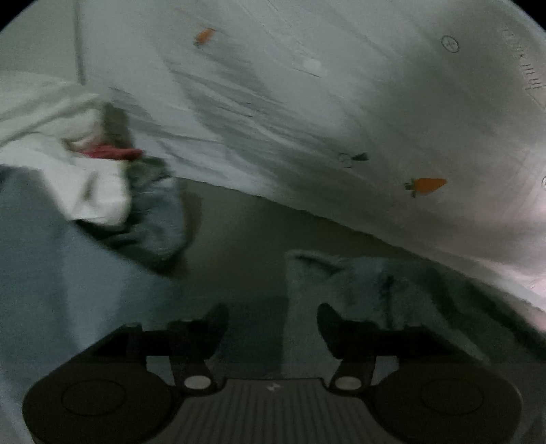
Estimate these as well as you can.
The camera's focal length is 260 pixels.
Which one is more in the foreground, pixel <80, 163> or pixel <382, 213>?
Pixel <80, 163> is closest.
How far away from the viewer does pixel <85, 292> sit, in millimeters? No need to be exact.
About 217 mm.
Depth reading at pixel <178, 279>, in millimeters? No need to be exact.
The camera is 307 mm from pixel <178, 279>.
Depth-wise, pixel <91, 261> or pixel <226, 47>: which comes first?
Pixel <91, 261>, I think.
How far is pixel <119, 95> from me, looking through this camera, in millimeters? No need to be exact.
About 394 mm.
